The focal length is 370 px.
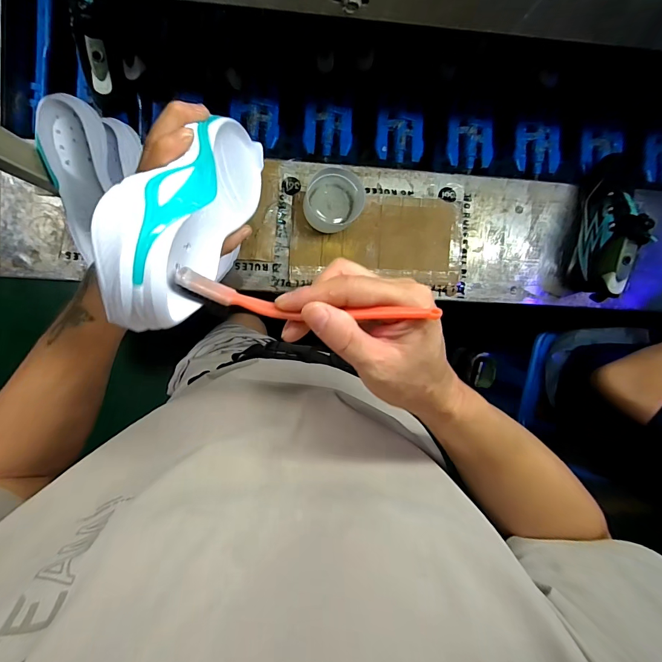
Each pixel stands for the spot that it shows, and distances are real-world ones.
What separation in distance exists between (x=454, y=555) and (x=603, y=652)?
83 mm

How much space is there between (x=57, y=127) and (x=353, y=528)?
0.625 meters

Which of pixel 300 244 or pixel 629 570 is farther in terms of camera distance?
pixel 300 244

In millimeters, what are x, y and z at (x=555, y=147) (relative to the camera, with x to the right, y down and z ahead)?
(437, -363, 724)

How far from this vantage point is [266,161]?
0.621m

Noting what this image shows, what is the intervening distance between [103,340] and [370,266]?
17.91 inches

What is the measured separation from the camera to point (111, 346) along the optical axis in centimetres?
34.9

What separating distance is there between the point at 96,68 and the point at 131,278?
59.6cm

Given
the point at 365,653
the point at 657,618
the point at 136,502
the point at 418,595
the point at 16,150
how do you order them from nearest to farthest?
the point at 365,653 < the point at 418,595 < the point at 136,502 < the point at 657,618 < the point at 16,150

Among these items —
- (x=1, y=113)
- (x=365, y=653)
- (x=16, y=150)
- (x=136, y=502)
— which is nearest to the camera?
(x=365, y=653)

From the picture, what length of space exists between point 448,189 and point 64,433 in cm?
67.7

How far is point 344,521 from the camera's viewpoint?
9.66 inches

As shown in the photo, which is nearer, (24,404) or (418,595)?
(418,595)

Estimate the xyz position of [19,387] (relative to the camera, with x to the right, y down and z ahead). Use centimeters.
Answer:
(-27.7, 4.9, 31.5)

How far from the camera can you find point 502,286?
709 mm

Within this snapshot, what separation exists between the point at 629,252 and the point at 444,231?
0.962 ft

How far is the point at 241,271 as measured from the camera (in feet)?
2.091

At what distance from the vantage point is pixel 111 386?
2.591 ft

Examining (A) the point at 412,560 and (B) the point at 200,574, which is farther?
(A) the point at 412,560

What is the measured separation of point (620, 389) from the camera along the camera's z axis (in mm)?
577

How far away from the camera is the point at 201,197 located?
0.203 meters

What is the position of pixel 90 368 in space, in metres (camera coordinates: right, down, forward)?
(-0.230, 0.034, 0.340)

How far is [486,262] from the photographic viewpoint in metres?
0.699
